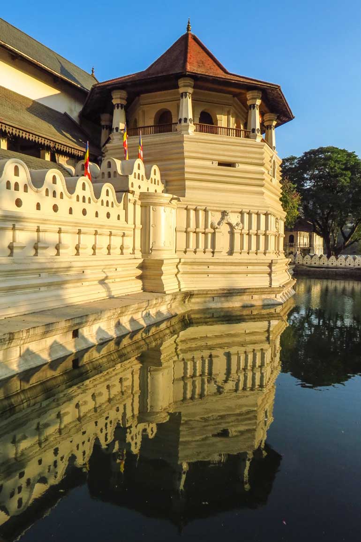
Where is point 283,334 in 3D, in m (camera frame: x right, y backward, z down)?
(2.90, -11.06, 1.80)

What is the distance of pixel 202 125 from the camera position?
14.9 metres

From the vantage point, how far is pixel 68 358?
7188 mm

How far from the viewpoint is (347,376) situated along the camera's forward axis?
309 inches

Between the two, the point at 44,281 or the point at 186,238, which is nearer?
the point at 44,281

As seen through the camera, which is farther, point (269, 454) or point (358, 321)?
point (358, 321)

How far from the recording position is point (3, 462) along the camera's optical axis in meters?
4.33

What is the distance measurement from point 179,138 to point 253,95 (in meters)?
3.41

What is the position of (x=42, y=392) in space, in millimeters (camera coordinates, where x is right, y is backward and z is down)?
(-2109, -6039, 1865)

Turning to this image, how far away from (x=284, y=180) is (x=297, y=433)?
32888mm

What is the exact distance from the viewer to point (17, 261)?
744cm

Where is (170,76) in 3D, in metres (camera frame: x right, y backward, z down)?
(-0.33, -13.60, -6.72)

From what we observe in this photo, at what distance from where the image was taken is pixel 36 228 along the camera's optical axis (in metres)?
7.95

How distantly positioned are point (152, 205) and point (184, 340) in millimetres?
4455

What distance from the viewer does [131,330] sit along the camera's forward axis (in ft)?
30.7

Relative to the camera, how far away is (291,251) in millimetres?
46531

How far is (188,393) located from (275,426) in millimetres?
1630

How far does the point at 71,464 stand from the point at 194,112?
14.0m

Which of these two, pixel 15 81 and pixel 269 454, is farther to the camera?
pixel 15 81

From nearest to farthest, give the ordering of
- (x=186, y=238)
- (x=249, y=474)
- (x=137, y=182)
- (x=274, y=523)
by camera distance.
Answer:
(x=274, y=523) → (x=249, y=474) → (x=137, y=182) → (x=186, y=238)

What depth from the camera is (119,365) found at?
7.57 meters

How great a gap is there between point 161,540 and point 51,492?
1.26m

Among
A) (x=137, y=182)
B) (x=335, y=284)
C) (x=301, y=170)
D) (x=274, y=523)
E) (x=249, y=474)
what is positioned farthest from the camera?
(x=301, y=170)
